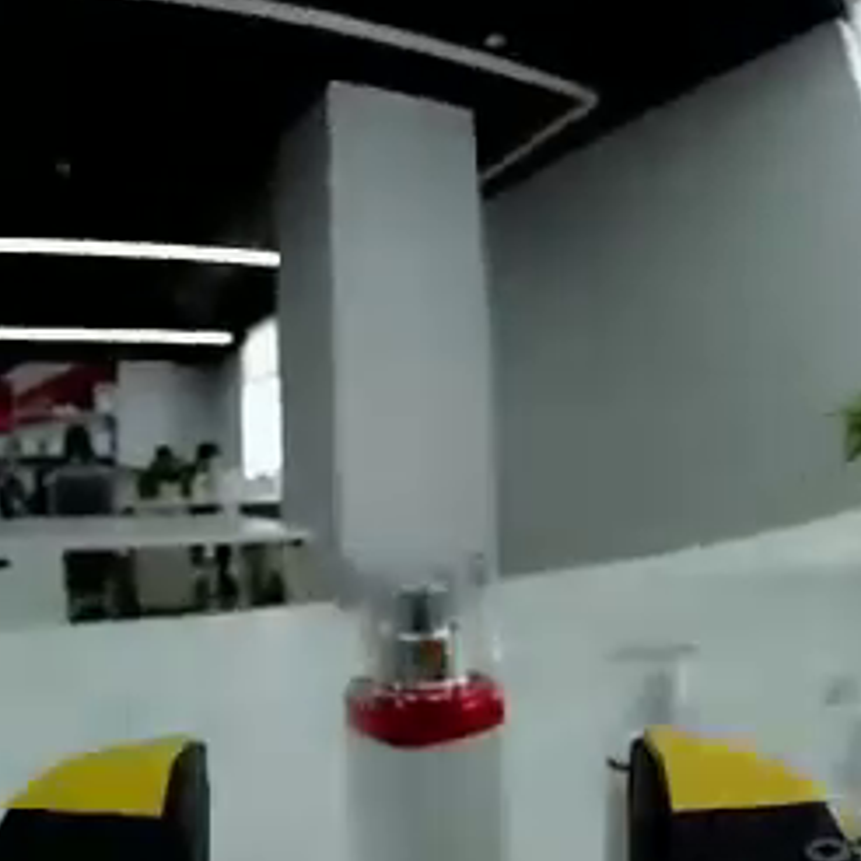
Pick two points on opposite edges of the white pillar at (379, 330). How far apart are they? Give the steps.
True span ≈ 88.0 cm
Endpoints: (280, 333), (486, 327)
Span in the image = sqrt((486 - 280)^2 + (333 - 327)^2) = 206 px
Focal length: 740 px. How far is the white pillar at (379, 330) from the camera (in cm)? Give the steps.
Depth = focal length * true span / span in the image = 740 * 88.0 / 206 = 316.1 cm
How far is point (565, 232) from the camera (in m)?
3.695
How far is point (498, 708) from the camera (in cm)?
18.8
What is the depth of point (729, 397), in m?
2.773
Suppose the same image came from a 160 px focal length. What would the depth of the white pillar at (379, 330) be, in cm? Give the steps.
Depth = focal length * true span / span in the image = 160 * 88.0 / 206 = 68.3 cm
